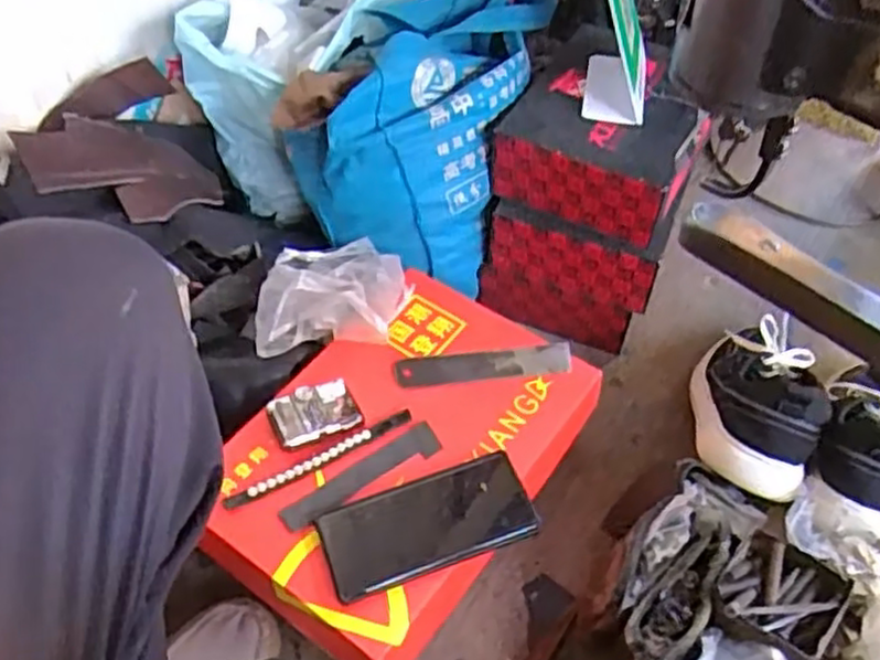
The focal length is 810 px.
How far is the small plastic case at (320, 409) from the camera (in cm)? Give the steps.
Opposite edges: (272, 427), (353, 398)
Physical size across the view ≈ 7.0 cm
Size in the image = √((353 - 272)² + (427 - 398)²) = 86 px
Depth = focal length · physical size / size in the image = 810 · 7.0 / 86 = 65.9 cm
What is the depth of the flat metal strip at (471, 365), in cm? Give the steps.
Opposite edges: (394, 375), (571, 356)
Physical size across the view ≈ 15.4 cm
Size in the image = √((571 - 394)² + (375 - 356)²) = 178 px
Depth = focal length · physical size / size in the image = 810 · 15.4 / 178 = 70.1 cm
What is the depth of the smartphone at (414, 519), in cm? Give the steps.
Opposite edges: (326, 562), (524, 488)
Physical size across the view ≈ 16.3 cm
Size in the image = √((524 - 326)² + (562 - 488)²) = 211 px
Depth = focal length · physical size / size in the image = 810 · 16.3 / 211 = 62.6 cm
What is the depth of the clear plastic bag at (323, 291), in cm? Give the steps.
Opposite edges: (255, 313), (411, 289)
Physical size across the view ≈ 14.1 cm
Size in the image = √((411 - 255)² + (313 - 289)²) = 158 px
Depth = focal length · physical size / size in the image = 810 · 14.1 / 158 = 72.3 cm
